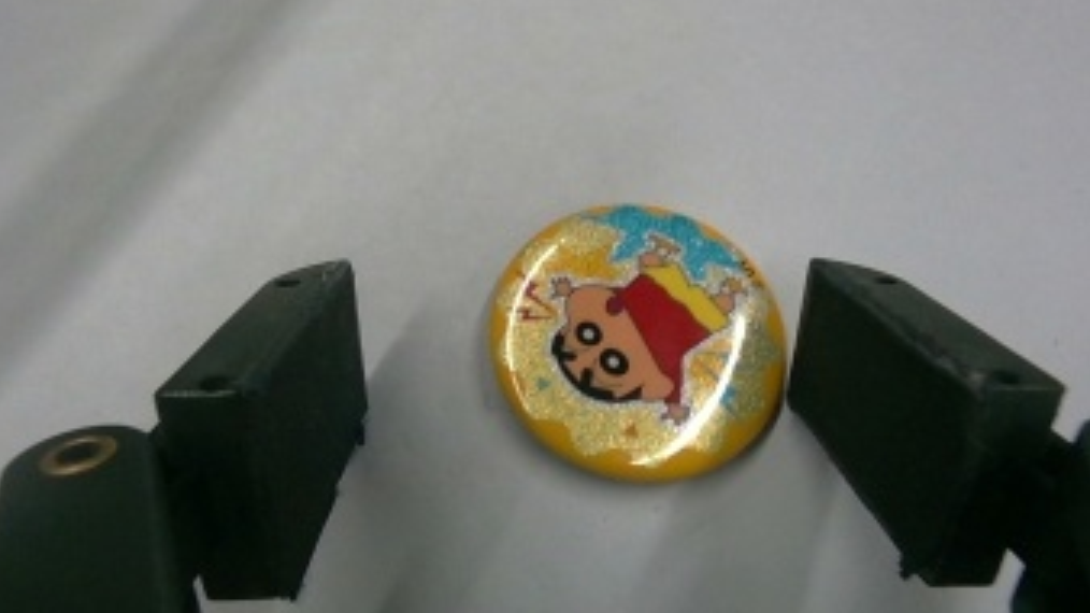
For my lab report, what is the width of the round badge located at x=633, y=317?
A. 3 centimeters B. 1 centimeter C. 4 centimeters D. 2 centimeters

C. 4 centimeters

